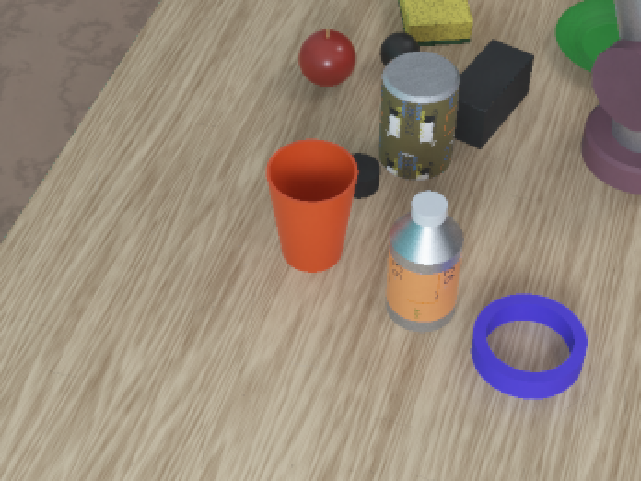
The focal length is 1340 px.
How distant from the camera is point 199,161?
1355mm

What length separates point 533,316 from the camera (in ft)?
3.971

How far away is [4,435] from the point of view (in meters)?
1.129

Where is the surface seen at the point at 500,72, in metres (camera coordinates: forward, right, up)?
(1.366, 0.181, 0.170)

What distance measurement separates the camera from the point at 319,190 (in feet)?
4.128

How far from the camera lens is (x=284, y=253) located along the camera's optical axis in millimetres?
1254

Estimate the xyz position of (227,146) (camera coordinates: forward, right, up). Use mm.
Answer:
(1370, -95, 96)

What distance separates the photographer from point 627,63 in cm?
123.5

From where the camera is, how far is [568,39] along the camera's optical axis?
1464mm

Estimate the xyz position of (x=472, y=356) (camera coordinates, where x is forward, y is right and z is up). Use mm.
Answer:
(1183, 133, -102)

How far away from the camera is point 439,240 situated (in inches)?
44.72

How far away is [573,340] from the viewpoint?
1175 millimetres
